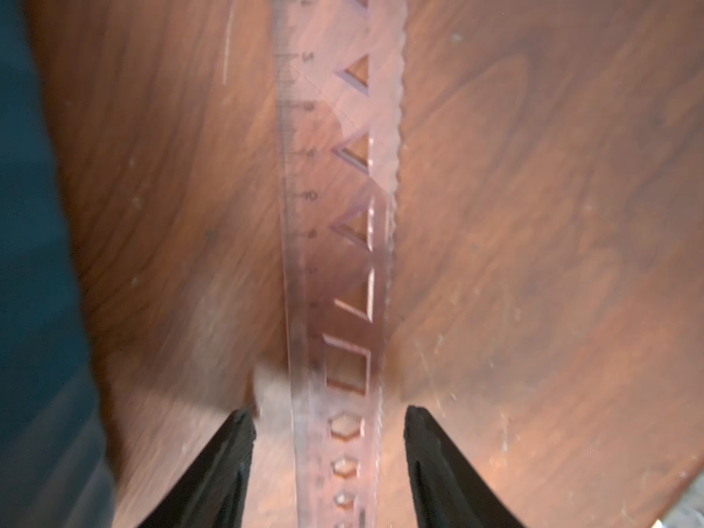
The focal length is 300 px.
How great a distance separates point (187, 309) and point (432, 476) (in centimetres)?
8.3

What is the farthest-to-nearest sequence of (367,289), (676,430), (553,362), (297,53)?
(676,430) → (553,362) → (367,289) → (297,53)

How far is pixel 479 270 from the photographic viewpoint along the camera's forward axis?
0.094 meters

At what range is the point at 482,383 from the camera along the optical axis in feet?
0.357

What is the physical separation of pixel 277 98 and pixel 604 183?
0.095 meters

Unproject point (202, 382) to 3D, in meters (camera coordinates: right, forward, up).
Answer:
(-0.047, 0.091, -0.035)

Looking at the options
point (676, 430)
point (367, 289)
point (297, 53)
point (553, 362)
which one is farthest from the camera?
point (676, 430)

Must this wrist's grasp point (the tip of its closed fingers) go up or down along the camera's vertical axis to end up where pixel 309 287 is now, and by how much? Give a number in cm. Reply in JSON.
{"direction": "up", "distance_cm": 4.4}

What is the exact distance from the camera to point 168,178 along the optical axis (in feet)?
0.233

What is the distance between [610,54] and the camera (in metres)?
0.079

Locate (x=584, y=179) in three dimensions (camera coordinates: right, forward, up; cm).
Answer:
(6.7, 9.0, 2.3)

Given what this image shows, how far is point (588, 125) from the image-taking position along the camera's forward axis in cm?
8.5

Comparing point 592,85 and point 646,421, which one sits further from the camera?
point 646,421

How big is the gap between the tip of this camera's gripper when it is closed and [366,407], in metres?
0.013

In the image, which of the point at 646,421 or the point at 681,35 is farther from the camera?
the point at 646,421

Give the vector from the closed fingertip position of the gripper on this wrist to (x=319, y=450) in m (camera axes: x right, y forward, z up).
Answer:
(-0.007, 0.012, -0.013)

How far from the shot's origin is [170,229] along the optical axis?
0.075 meters

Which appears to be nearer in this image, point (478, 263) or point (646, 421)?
point (478, 263)

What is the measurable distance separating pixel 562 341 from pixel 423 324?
5.2 cm

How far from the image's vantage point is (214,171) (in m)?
0.072

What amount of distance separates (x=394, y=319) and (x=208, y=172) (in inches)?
2.59

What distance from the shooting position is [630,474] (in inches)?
5.46

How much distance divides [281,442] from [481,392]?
0.073 metres

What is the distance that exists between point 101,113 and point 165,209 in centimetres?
2.3

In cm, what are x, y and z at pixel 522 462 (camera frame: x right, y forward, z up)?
(6.9, 12.5, -7.5)

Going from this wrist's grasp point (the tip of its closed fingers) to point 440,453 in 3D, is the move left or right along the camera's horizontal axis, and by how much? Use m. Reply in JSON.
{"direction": "right", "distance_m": 0.028}

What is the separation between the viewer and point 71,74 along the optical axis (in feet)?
0.201
